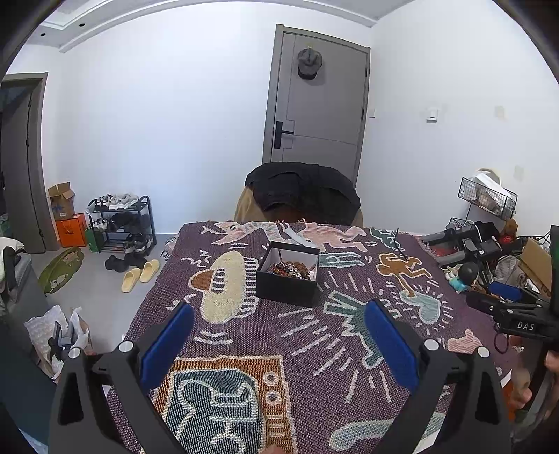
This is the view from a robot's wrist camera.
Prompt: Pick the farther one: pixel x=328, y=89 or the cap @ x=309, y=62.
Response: pixel x=328, y=89

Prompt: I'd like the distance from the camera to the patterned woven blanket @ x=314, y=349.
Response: about 29.0 cm

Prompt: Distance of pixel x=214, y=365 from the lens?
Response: about 24.6 cm

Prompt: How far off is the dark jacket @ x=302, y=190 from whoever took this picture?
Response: about 82.9 cm

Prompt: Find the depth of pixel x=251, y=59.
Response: about 127.0 cm

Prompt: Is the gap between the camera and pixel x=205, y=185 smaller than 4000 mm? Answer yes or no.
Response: yes

